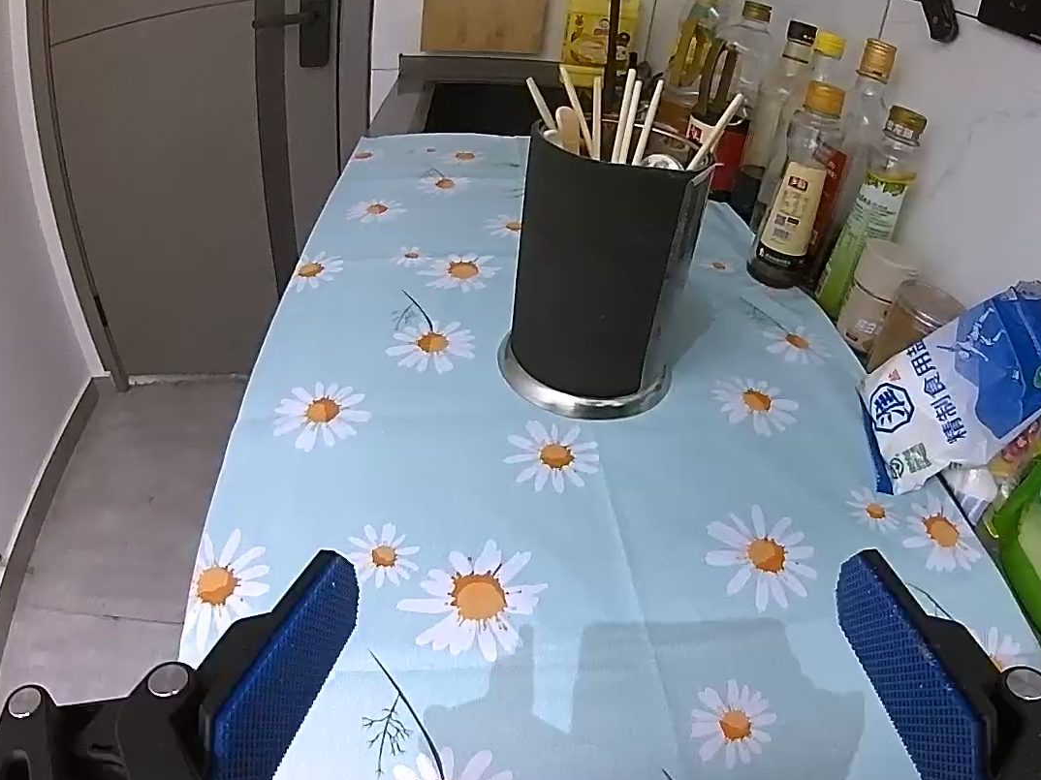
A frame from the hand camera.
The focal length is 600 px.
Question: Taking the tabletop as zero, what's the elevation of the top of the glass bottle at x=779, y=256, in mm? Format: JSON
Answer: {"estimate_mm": 190}

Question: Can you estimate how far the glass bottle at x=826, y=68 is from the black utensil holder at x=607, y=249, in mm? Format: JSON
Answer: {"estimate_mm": 391}

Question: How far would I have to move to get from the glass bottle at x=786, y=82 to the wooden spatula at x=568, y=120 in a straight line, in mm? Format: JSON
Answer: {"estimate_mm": 364}

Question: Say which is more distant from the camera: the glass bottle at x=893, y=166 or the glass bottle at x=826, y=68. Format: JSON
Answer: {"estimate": "glass bottle at x=826, y=68"}

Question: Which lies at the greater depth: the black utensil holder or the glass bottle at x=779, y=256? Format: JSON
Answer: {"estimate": "glass bottle"}

